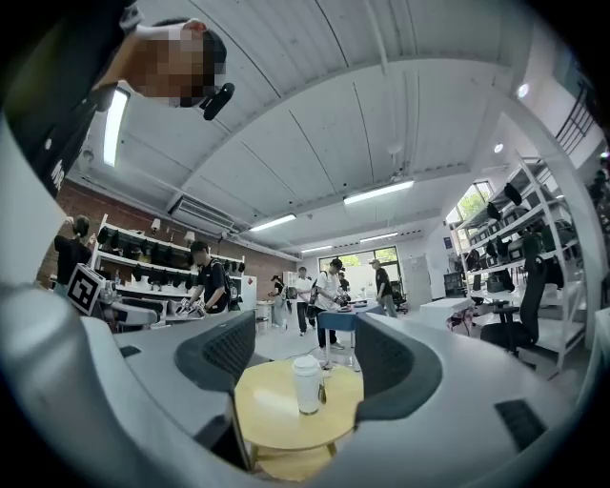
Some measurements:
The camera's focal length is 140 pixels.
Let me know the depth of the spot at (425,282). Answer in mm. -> It's roughly 4226 mm from the lens.
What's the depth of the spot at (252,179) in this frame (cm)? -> Roughly 232.2 cm from the viewpoint.
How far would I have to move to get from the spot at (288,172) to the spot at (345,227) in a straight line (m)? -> Approximately 2.740 m.
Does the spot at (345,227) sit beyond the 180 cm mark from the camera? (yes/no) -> yes
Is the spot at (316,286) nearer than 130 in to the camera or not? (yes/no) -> yes
